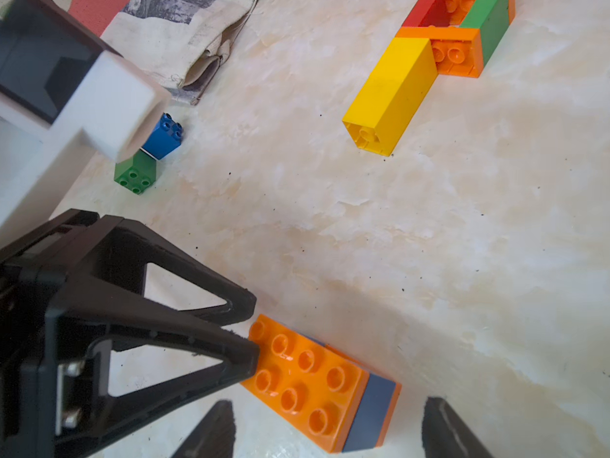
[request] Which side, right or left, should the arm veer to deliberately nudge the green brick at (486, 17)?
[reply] right
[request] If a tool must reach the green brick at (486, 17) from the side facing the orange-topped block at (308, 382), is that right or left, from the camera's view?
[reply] left
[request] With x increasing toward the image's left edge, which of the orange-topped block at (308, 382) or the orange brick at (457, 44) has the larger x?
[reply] the orange-topped block
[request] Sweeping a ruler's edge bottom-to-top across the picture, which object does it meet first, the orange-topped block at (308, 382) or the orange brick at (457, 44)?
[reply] the orange-topped block
